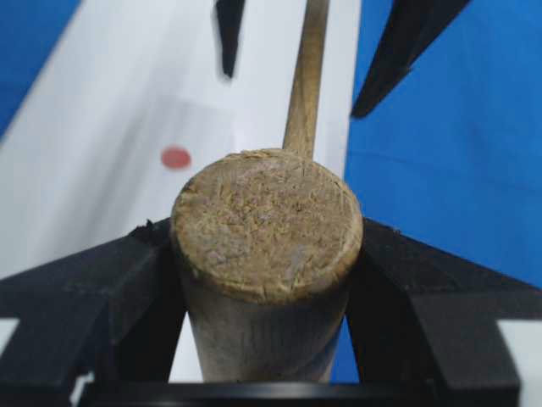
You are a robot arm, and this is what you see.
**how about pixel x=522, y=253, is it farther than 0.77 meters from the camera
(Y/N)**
N.

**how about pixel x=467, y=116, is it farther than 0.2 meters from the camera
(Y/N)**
Y.

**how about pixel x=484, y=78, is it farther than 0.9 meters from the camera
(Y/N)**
N.

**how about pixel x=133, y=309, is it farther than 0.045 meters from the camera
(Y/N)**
Y.

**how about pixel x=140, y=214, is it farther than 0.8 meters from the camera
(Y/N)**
N.

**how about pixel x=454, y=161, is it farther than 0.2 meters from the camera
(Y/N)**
Y.

